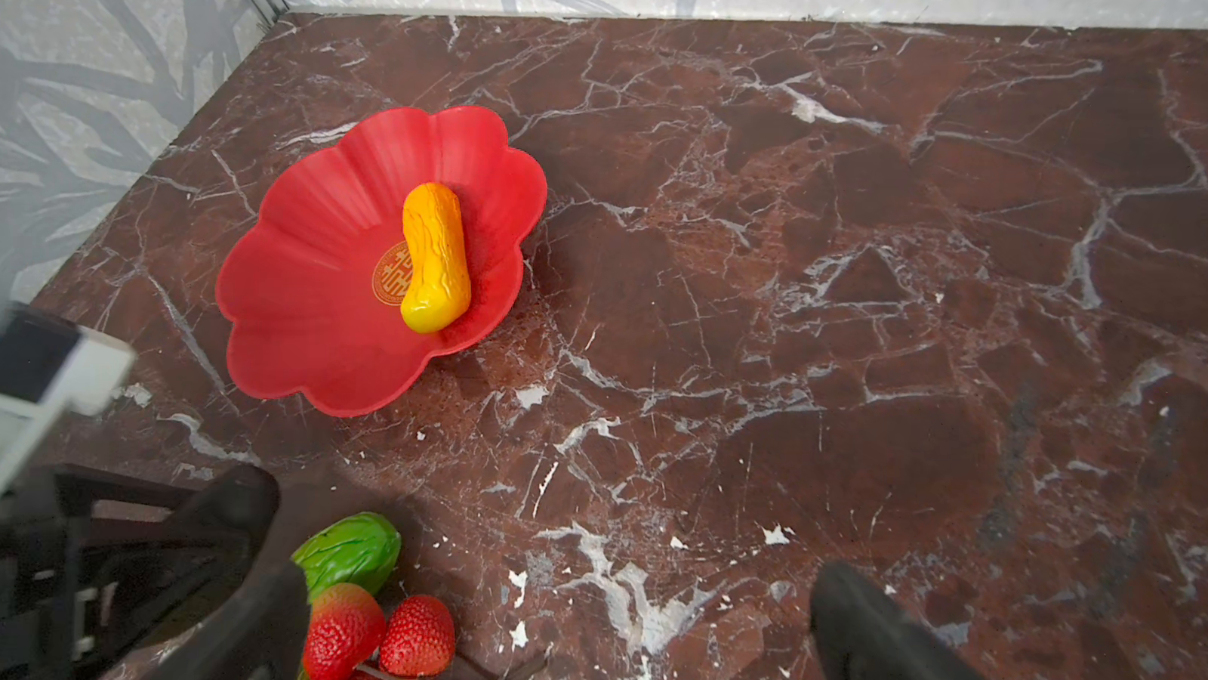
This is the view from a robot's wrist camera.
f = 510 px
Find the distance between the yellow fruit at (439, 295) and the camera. 34.2 centimeters
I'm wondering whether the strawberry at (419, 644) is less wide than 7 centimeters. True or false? true
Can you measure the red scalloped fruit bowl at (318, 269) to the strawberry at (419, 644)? 28.1 centimeters
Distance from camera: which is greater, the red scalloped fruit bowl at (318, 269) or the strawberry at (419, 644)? the red scalloped fruit bowl
